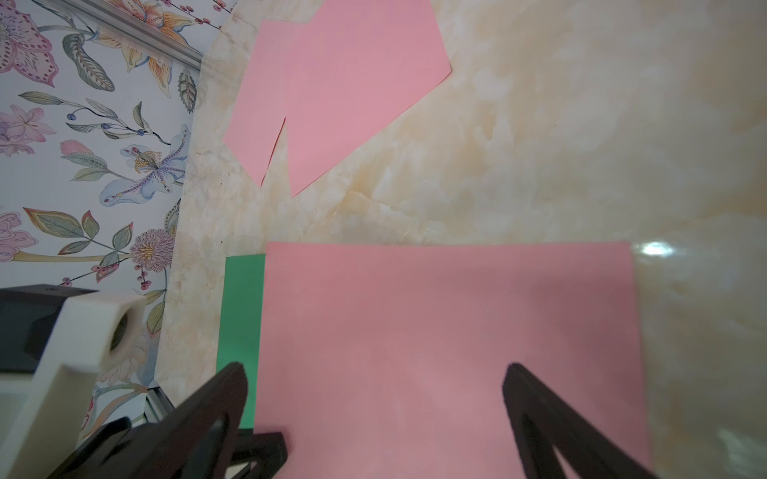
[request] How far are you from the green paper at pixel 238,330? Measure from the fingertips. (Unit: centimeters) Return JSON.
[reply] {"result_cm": 27.8}
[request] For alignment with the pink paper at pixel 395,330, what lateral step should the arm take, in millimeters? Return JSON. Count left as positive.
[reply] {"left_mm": -12}
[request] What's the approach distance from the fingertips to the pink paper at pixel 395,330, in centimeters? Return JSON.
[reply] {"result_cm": 6.2}
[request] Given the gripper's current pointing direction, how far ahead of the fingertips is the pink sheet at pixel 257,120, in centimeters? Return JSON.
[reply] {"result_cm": 33.5}
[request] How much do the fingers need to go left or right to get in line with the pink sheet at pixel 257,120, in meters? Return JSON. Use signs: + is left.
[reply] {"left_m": 0.168}
